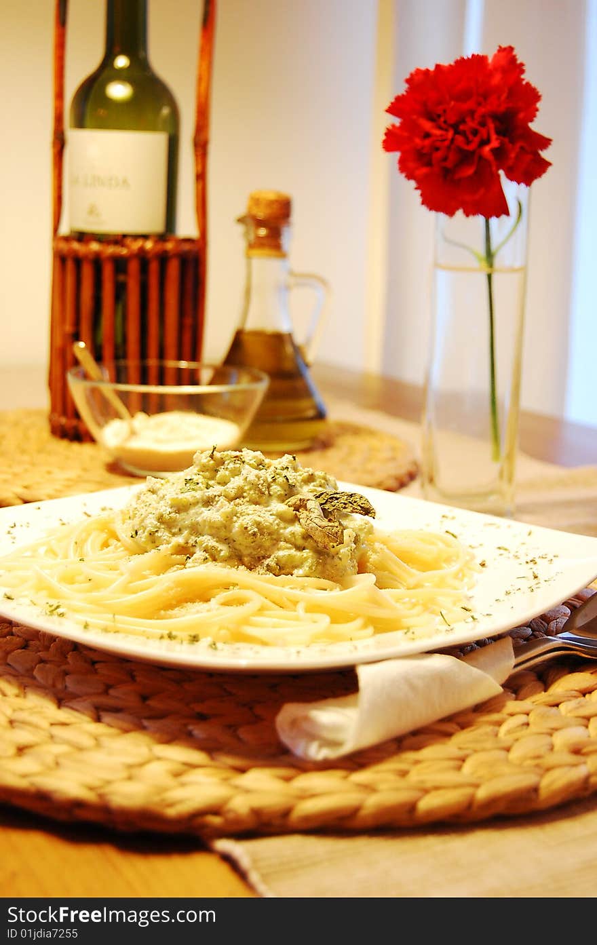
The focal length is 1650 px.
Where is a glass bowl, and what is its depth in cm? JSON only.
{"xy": [166, 410], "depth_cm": 103.2}
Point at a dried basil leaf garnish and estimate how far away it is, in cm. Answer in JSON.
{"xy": [344, 503], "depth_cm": 74.8}
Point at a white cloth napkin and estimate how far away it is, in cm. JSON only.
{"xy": [395, 701], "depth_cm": 65.5}
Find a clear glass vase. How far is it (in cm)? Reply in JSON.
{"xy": [475, 358], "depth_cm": 97.1}
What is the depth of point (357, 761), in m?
0.65
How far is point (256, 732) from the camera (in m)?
0.66
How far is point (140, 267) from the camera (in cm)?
109.3
